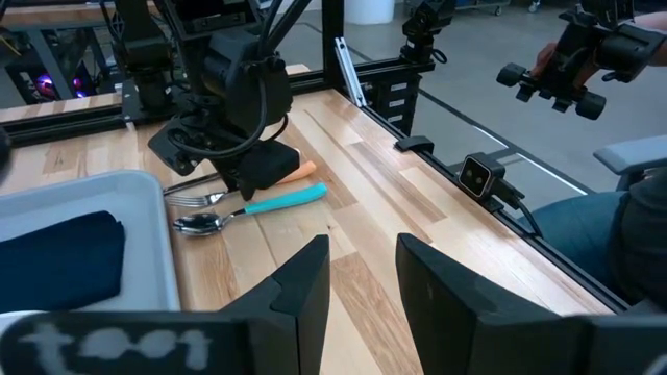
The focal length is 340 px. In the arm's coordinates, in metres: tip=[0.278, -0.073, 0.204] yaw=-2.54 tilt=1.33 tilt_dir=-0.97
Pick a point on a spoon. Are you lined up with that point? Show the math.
Spoon: pixel (200, 224)
Where the gripper would land if it went straight down: below the image
Gap right in the image ≈ -0.174 m
Gap up in the image ≈ 0.227 m
Image right, in the arm's axes = (cos(yaw), sin(yaw)) = (cos(-2.54), sin(-2.54)) = (-0.824, -0.566)
Image up, in the arm's axes = (-sin(yaw), cos(yaw)) = (0.566, -0.824)
Move = gap right × image right + gap up × image up = -0.174 × (-0.824, -0.566) + 0.227 × (0.566, -0.824) = (0.272, -0.089) m
Goal = tip + move = (0.278, -0.073) + (0.272, -0.089) = (0.550, -0.162) m
Length of the move = √(0.272² + (-0.089)²) = 0.286 m
Lined up (within 0.02 m)? 0.286 ≥ 0.02, so no
